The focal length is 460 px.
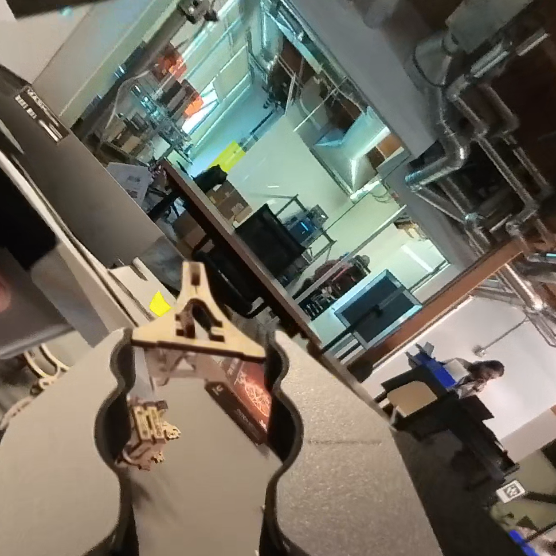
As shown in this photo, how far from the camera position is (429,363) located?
14.957ft

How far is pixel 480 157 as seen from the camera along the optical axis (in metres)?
5.730

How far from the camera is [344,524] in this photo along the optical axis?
7.0 centimetres

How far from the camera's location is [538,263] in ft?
17.495

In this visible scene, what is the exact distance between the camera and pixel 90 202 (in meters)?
0.606

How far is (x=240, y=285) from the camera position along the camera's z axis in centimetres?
321.0

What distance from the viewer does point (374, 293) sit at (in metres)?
2.289

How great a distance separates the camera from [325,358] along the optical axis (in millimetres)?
2283
